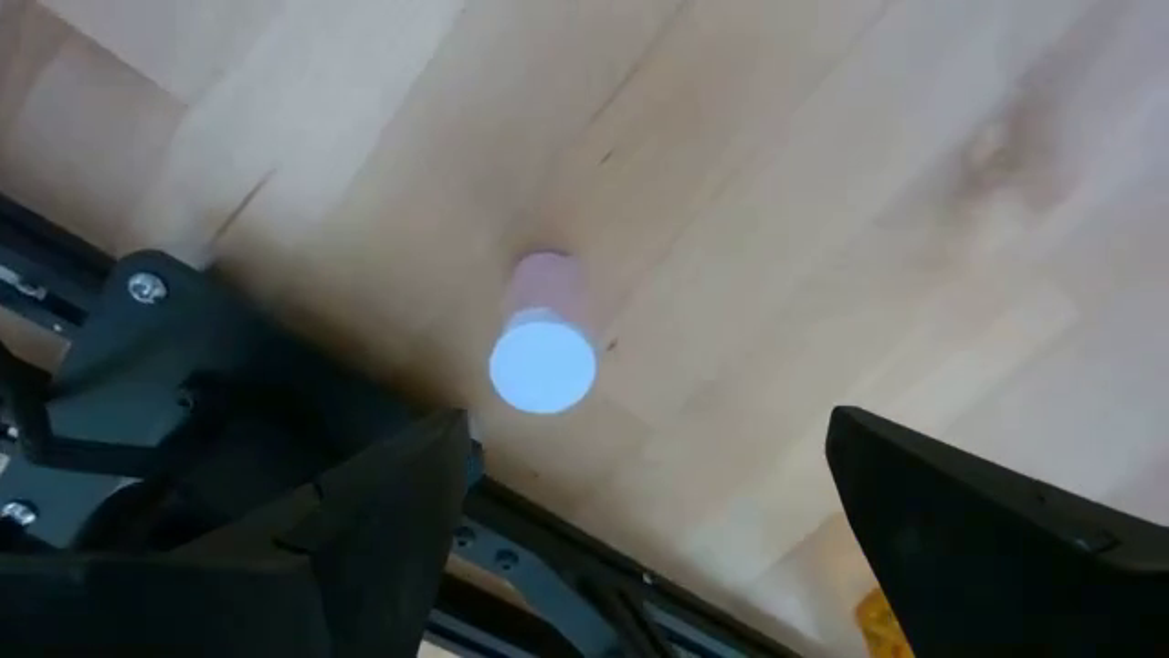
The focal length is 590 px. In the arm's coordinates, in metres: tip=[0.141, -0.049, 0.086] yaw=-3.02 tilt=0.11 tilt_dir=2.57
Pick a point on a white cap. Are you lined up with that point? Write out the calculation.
White cap: at (541, 355)
Going straight down, the gripper lands at: (594, 269)
Gap right in the picture: about -0.018 m
Gap up in the picture: about -0.003 m
Picture right, in the arm's axes = (cos(yaw), sin(yaw)) = (cos(-3.02), sin(-3.02)) = (-0.993, -0.121)
Picture up, in the arm's axes = (-sin(yaw), cos(yaw)) = (0.121, -0.993)
Move = gap right * picture right + gap up * picture up = -0.018 * (-0.993, -0.121) + (-0.003) * (0.121, -0.993) = (0.018, 0.005) m
New position = tip + move = (0.141, -0.049) + (0.018, 0.005) = (0.159, -0.044) m
Length of the move = sqrt(0.018^2 + 0.005^2) = 0.019 m
Lined up (within 0.02 m)? 0.019 < 0.02, so yes
